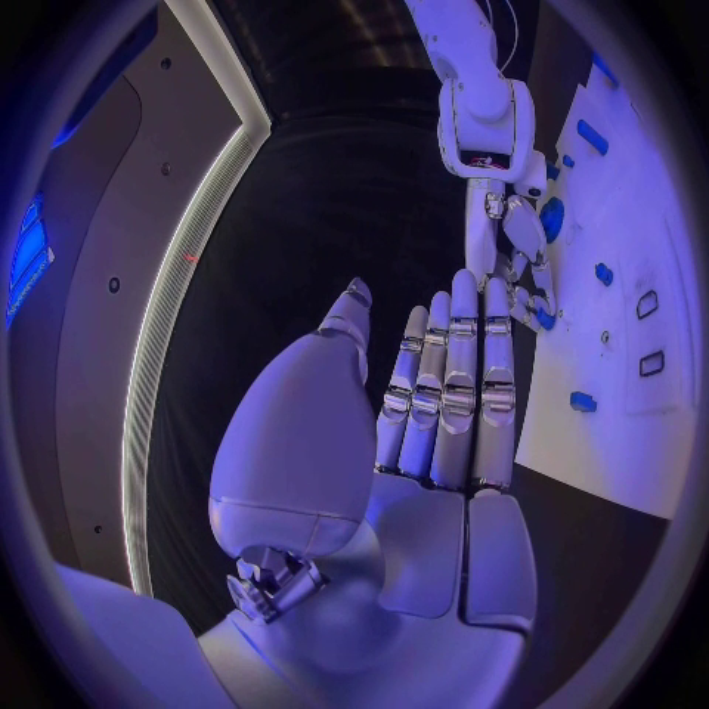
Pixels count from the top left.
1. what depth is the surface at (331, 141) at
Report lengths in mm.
Roughly 784 mm
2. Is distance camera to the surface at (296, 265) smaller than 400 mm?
Nope
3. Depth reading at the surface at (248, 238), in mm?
Roughly 793 mm
